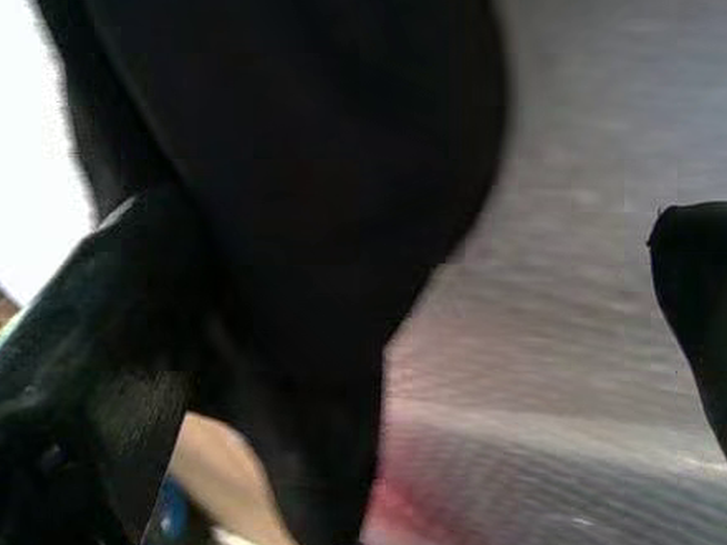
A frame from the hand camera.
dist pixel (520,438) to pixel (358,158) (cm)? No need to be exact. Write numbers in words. Sixteen centimetres.
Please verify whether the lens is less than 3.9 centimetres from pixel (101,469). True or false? False.
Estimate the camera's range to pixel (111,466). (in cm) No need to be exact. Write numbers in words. Six centimetres.
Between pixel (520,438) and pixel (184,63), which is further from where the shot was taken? Pixel (520,438).
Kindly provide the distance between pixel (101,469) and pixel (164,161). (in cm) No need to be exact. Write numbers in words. Four centimetres.
